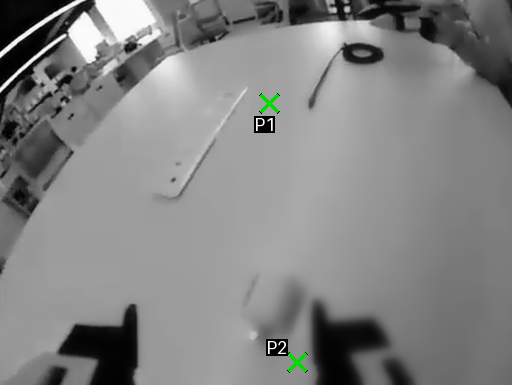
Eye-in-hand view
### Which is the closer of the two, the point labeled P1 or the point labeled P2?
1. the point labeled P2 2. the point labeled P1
1.

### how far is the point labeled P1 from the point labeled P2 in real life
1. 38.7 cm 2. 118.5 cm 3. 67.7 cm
1.

